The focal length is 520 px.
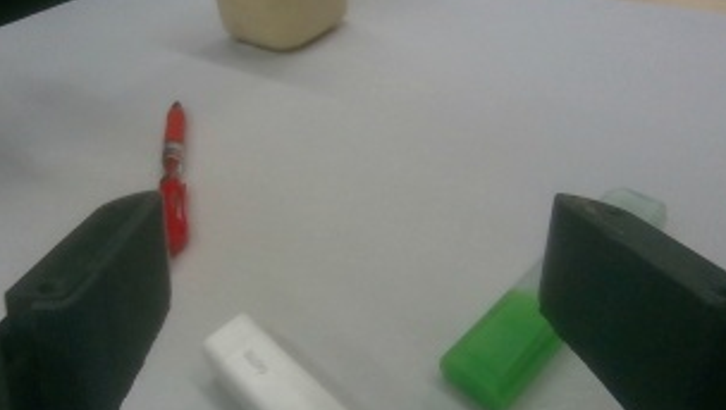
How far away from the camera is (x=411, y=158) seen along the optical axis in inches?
11.04

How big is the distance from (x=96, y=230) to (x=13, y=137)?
308 millimetres

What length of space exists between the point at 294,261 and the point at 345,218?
0.035 metres

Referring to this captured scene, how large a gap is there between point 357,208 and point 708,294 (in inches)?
7.43

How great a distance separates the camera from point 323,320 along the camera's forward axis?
0.664 feet

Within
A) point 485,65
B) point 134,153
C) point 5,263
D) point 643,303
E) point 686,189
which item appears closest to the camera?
point 643,303

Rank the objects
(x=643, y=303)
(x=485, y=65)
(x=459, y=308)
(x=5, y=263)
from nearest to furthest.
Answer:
(x=643, y=303)
(x=459, y=308)
(x=5, y=263)
(x=485, y=65)

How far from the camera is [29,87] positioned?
1.203 feet

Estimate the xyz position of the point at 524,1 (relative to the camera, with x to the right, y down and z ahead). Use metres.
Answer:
(0.132, -0.169, 0.439)

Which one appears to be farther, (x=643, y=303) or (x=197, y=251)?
(x=197, y=251)

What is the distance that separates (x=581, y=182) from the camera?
25.9cm

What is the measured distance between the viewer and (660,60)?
34.7 cm

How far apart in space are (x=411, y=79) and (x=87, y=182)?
211mm

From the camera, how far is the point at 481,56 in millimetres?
366

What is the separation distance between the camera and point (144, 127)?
317 mm

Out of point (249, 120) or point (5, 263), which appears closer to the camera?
point (5, 263)

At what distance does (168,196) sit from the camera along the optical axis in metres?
0.249

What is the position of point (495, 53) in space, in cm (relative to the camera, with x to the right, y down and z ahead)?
(9.1, -10.6, 36.9)

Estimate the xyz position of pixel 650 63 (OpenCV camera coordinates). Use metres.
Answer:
(0.181, -0.091, 0.346)

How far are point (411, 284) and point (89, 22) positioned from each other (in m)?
0.426

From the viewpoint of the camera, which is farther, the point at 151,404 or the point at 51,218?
the point at 51,218

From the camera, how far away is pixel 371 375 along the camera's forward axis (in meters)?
0.185

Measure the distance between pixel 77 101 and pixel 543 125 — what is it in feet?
1.005
